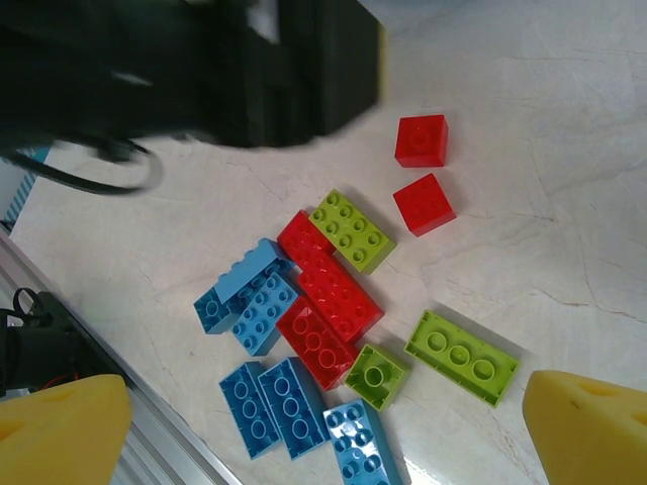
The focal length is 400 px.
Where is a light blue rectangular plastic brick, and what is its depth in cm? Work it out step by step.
Pixel: (288, 386)
Endpoints: (279, 364), (314, 447)
Size in the image = sqrt((314 - 279)^2 + (447 - 364)^2) = 90 px
Physical size: about 6.3 cm
Distance from the camera = focal length * physical size / size in the image = 400 * 6.3 / 90 = 28.0 cm
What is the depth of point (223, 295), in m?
0.32
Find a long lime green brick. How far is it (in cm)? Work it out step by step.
Pixel: (466, 359)
Endpoints: (450, 378), (473, 336)
Size in the image = sqrt((473 - 450)^2 + (378 - 336)^2) = 48 px
Physical size: about 3.0 cm
Distance from the camera = focal length * physical size / size in the image = 400 * 3.0 / 48 = 25.0 cm
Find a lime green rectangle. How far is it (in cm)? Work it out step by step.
Pixel: (378, 374)
Endpoints: (363, 397), (390, 353)
Size in the image = sqrt((390 - 363)^2 + (397 - 353)^2) = 52 px
Physical size: about 3.4 cm
Distance from the camera = focal length * physical size / size in the image = 400 * 3.4 / 52 = 26.2 cm
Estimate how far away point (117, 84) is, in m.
0.13
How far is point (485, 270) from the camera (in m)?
0.26
